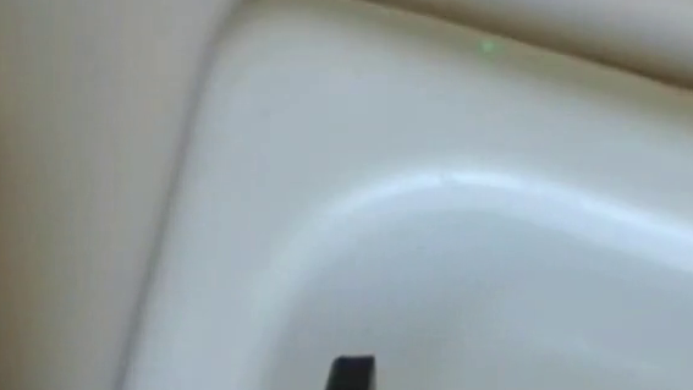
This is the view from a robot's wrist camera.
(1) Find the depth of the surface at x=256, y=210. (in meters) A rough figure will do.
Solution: Roughly 0.26 meters.
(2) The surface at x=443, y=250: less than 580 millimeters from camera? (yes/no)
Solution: Yes.
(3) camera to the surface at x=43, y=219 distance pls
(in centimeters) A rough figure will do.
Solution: Roughly 29 centimeters.
